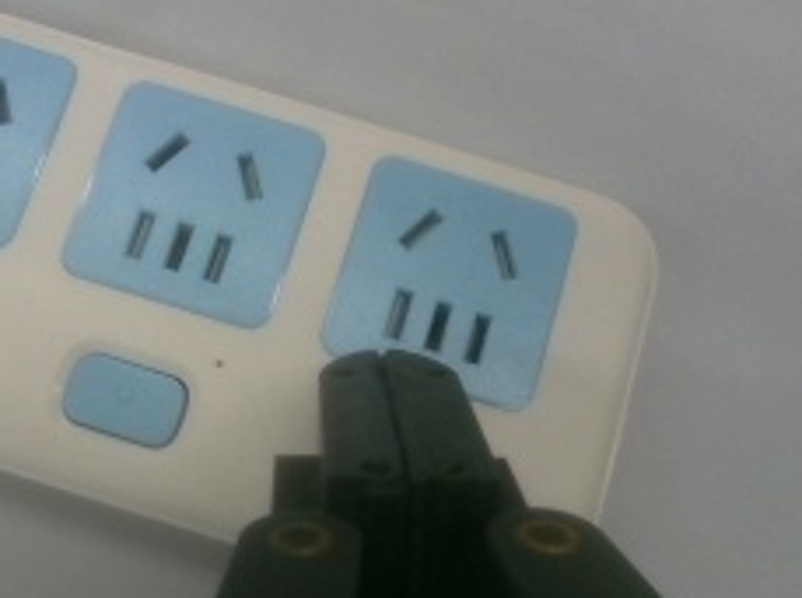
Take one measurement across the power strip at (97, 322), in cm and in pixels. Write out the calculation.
Actual span ≈ 6.9 cm
Opposite edges: (49, 482), (176, 67)
Apparent span = √((176 − 49)² + (482 − 67)²) = 434 px
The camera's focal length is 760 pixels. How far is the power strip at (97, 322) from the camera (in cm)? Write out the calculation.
Distance = focal length × actual span ÷ apparent span = 760 × 6.9 ÷ 434 = 12.1 cm
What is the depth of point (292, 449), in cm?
11.4
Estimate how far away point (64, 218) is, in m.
0.118
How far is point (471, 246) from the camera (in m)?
0.120
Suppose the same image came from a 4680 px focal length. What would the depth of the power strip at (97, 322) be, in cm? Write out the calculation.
Distance = focal length × actual span ÷ apparent span = 4680 × 6.9 ÷ 434 = 74.4 cm
